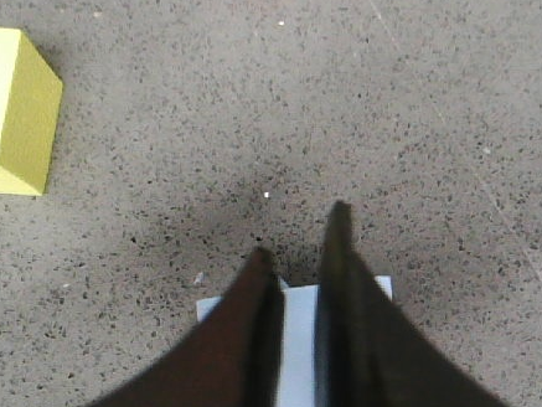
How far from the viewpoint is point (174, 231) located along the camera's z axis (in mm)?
309

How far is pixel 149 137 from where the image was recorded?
0.32 m

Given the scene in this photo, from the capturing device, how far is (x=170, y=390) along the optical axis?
0.07m

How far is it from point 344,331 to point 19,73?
223 mm

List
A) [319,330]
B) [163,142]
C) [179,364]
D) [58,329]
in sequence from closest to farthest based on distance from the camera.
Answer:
[179,364] < [319,330] < [58,329] < [163,142]

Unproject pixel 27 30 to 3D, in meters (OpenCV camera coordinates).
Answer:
(-0.129, -0.093, 0.330)

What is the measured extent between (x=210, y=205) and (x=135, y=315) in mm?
63

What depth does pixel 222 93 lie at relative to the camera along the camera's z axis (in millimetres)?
326

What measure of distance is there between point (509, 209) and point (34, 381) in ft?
0.81

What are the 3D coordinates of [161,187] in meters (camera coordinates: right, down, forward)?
(-0.055, -0.008, 0.314)

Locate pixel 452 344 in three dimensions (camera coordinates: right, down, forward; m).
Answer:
(0.089, 0.069, 0.301)

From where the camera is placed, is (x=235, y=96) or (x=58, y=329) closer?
(x=58, y=329)

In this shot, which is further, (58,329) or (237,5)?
(237,5)

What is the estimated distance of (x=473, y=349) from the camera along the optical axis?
301 millimetres

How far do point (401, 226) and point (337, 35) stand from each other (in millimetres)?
113

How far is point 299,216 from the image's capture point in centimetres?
31.3

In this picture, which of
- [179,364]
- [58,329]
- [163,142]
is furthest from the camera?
[163,142]

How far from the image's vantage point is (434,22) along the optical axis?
0.34 metres

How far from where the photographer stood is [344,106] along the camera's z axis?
1.072 feet

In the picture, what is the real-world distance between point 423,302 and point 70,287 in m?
0.17

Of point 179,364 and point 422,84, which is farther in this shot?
point 422,84

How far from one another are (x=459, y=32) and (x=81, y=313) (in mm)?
250

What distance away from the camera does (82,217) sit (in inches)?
12.19
